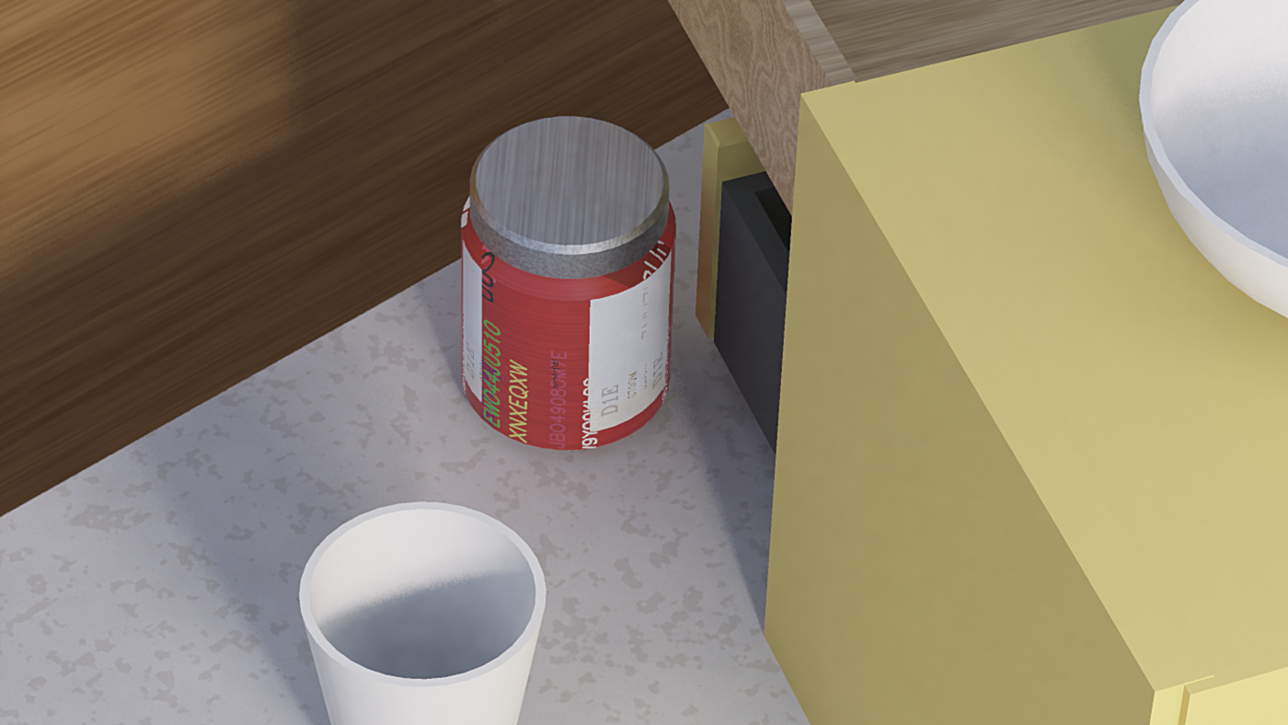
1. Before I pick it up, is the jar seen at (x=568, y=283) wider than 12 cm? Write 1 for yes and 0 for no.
0
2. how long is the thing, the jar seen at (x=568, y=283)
About 11 cm, I think.
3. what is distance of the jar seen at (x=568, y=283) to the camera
Roughly 149 cm from the viewpoint.
